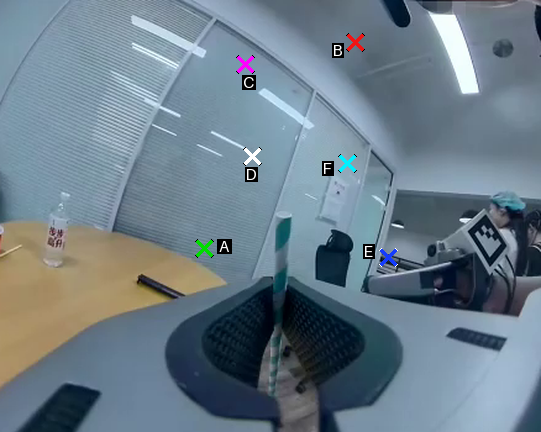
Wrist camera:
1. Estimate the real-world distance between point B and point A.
The distance is about 2.71 metres.
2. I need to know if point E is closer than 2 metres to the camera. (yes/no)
no
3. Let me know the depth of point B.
Close to 1.52 metres.
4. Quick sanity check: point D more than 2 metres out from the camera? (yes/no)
no
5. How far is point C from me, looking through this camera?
About 1.14 metres.
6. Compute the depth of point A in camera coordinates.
Somewhere near 1.30 metres.
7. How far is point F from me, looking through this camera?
Its depth is about 1.93 metres.
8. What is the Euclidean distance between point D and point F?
It's about 1.17 metres.
